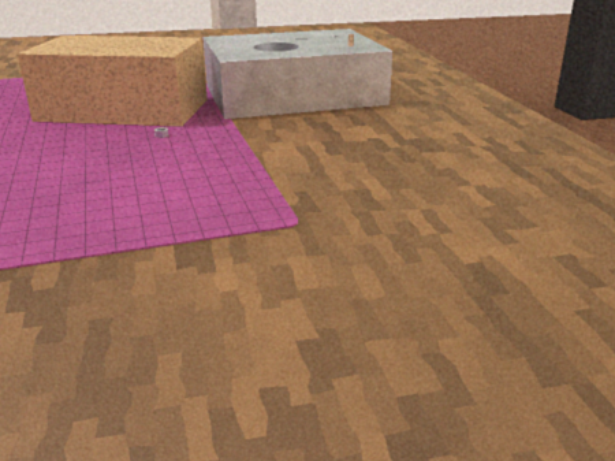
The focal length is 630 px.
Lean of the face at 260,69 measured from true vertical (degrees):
0
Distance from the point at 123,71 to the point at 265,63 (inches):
5.9
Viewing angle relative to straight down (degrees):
63
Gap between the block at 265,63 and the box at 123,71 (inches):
0.3
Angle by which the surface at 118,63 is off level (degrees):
89
